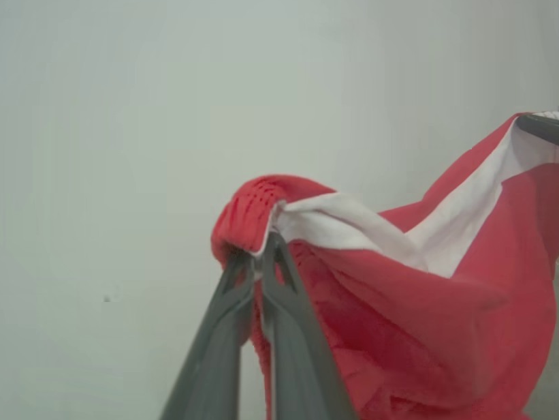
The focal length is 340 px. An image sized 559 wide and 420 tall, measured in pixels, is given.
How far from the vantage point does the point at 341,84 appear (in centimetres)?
57.4

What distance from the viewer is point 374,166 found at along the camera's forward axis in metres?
0.581

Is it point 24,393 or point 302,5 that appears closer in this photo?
point 24,393

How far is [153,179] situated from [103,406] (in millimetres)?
265

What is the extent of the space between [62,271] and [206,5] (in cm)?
39.6

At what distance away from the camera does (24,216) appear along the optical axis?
30.8cm

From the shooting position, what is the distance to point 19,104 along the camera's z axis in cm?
31.3

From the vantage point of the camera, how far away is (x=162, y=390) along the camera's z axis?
39.8 centimetres

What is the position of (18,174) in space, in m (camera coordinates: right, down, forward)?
(-0.254, -0.035, 0.303)

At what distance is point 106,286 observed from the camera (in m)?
0.354

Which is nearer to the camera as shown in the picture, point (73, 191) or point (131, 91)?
point (73, 191)

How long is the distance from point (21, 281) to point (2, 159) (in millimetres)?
121

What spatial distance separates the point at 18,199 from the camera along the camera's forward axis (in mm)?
304

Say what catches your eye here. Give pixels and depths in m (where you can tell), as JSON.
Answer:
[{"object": "pale wall", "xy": [22, 144], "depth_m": 0.303}, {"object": "garment", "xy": [431, 316]}]

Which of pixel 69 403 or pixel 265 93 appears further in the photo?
pixel 265 93

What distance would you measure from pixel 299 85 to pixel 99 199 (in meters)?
0.342

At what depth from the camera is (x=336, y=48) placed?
584 mm

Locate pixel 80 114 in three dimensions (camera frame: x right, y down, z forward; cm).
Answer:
(-21.1, -10.1, 33.6)
